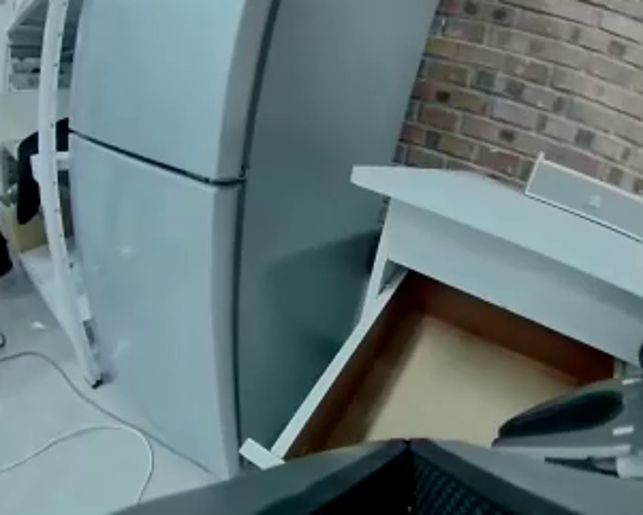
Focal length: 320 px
**Question:** Check which of the spot at pixel <148, 210> and the drawer at <447, 372> is farther from the camera.
**Answer:** The spot at pixel <148, 210> sits farther back.

**Question:** which one is more distant the spot at pixel <539, 3> or the spot at pixel <612, 345>
**Answer:** The spot at pixel <539, 3> is the more distant one.

**Question:** Estimate the distance that separates the drawer at <447, 372> and the spot at pixel <539, 3>.
**Answer:** roughly 83.0 cm

**Question:** If I'm looking through this camera, how far away is the spot at pixel <385, 178>?
**Answer:** Looks like 27.4 cm.

